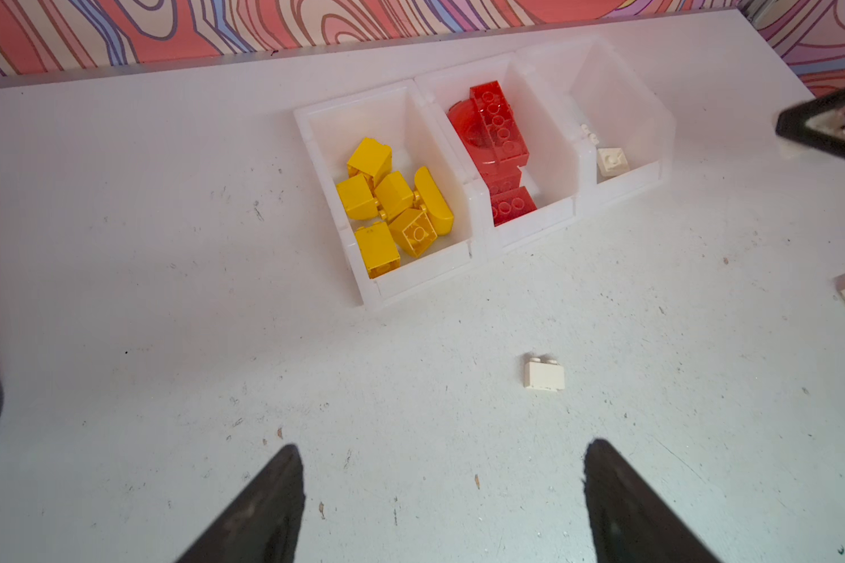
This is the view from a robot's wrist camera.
Relative to the jaws, the side-to-side position of the white lego at column 543, row 375 is 10 centimetres to the right.
Looking down the gripper's axis, the fingertips are behind the white lego at column 543, row 375 by 19 centimetres.
